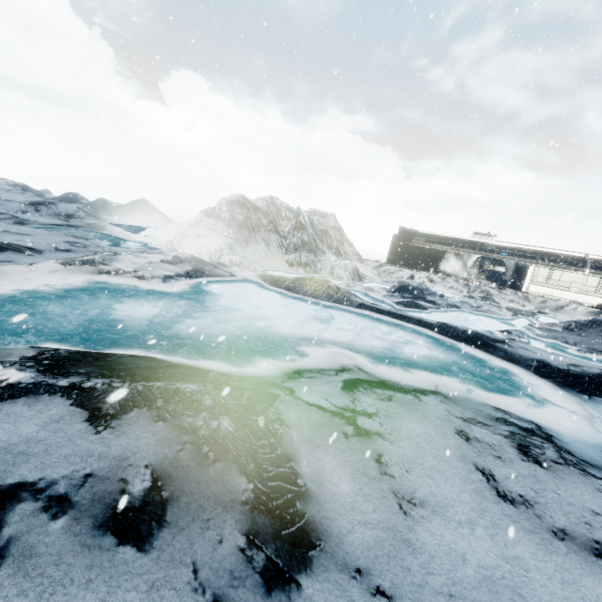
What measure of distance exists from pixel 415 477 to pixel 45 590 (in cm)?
398

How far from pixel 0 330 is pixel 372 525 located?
887 cm

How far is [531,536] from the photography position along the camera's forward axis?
3.52 metres

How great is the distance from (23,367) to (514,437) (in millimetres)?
7592

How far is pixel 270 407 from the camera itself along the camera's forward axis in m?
4.93

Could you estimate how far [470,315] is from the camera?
1914 cm

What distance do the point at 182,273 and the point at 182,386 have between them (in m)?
11.7

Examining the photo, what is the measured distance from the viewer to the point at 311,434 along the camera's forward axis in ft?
15.7

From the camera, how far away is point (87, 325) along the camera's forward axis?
8.17m

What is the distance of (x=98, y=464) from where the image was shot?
9.63ft

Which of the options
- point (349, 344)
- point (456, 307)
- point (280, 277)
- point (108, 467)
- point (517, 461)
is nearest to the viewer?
point (108, 467)

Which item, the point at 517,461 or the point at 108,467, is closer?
the point at 108,467

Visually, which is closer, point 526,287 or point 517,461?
point 517,461

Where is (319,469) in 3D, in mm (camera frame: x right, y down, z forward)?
(249, 2288, 4078)

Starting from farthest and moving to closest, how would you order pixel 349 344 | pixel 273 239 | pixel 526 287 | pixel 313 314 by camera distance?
1. pixel 526 287
2. pixel 273 239
3. pixel 313 314
4. pixel 349 344

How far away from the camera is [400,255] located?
3575 cm

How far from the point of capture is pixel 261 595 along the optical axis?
239cm

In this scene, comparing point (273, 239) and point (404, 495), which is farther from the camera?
point (273, 239)

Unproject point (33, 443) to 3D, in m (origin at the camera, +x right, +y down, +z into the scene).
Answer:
(-2.65, 1.41, 2.98)

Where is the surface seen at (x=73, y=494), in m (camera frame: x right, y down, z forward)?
(-1.99, 1.69, 2.63)

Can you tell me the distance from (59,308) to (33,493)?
823 cm

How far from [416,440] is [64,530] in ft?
14.9

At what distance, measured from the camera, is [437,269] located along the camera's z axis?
33656 mm
